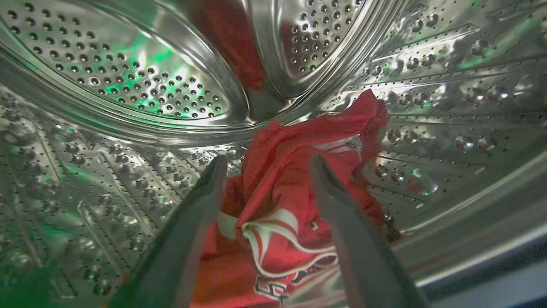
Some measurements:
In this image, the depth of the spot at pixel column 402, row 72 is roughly 11 inches.
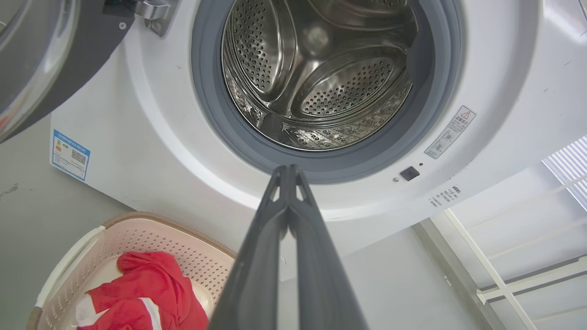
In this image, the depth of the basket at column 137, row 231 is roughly 16 inches.
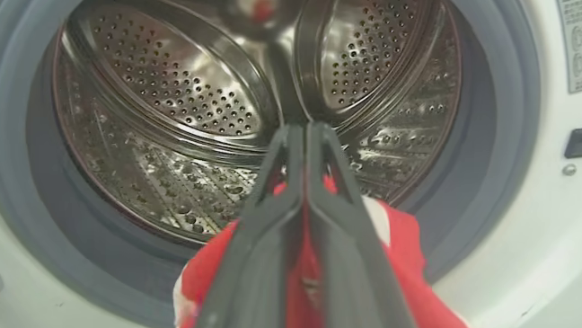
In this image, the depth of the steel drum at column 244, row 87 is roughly 27 inches.
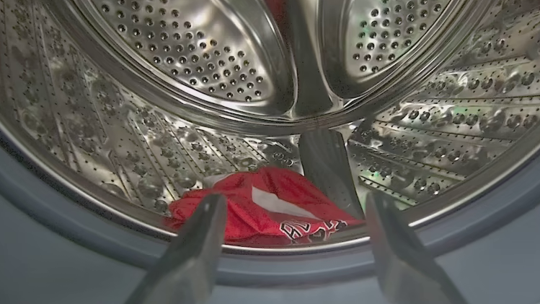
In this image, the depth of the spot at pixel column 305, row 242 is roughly 11 inches.
